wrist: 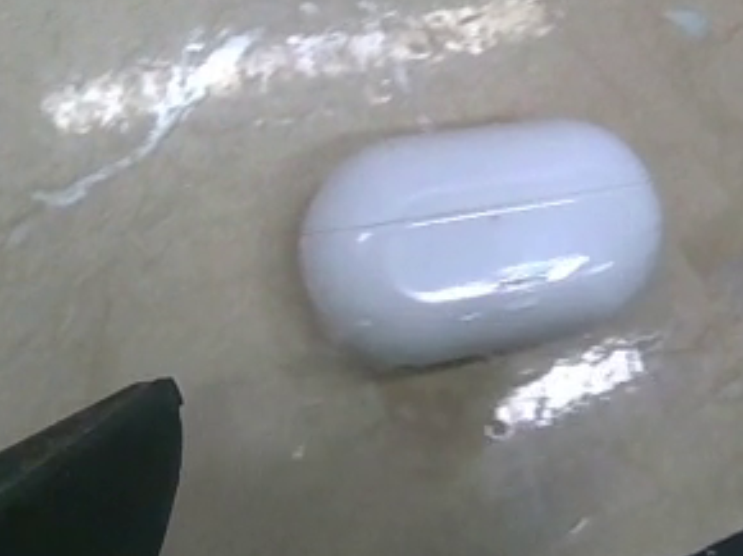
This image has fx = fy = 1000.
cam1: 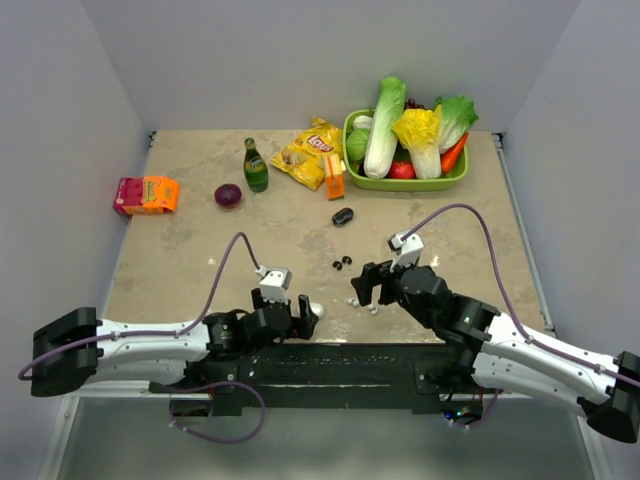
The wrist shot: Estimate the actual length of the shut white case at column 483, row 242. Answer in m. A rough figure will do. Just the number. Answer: 0.07
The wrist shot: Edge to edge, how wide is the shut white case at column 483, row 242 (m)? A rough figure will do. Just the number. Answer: 0.04
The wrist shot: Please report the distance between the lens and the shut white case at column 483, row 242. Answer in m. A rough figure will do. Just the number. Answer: 0.17
